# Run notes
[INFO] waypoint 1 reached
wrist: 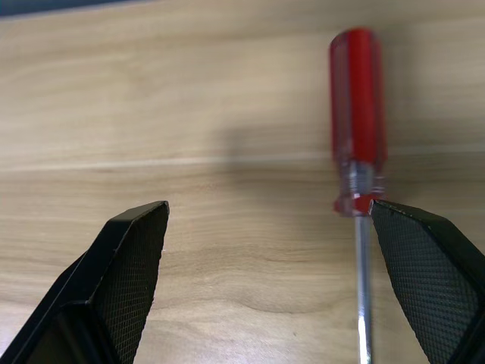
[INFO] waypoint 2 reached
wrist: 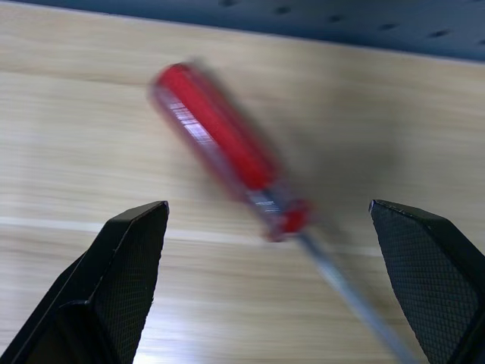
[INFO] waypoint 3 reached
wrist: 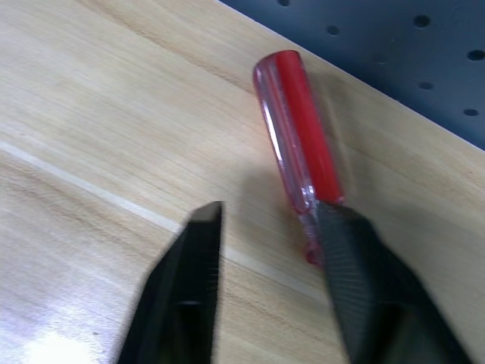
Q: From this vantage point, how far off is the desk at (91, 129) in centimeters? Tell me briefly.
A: 12.5 centimeters or so.
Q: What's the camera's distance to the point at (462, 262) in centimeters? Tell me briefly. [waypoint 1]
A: 6.2 centimeters, roughly.
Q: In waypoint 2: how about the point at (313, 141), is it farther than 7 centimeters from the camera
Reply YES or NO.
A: YES
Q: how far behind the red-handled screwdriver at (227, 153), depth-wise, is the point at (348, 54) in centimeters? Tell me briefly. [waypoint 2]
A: My estimate is 2.3 centimeters.
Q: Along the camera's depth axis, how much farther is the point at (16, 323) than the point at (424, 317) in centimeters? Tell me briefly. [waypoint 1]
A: My estimate is 9.9 centimeters.
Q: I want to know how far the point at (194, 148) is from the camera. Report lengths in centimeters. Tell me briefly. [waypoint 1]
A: Approximately 16.2 centimeters.
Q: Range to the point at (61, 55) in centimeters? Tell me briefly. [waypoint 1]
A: The camera is 19.0 centimeters from the point at (61, 55).
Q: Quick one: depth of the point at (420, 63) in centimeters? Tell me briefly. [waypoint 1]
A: About 14.4 centimeters.
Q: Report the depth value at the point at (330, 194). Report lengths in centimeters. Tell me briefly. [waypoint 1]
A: Depth: 14.3 centimeters.
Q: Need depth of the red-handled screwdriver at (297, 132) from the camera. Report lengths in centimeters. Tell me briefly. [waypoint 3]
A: Estimated at 13.2 centimeters.
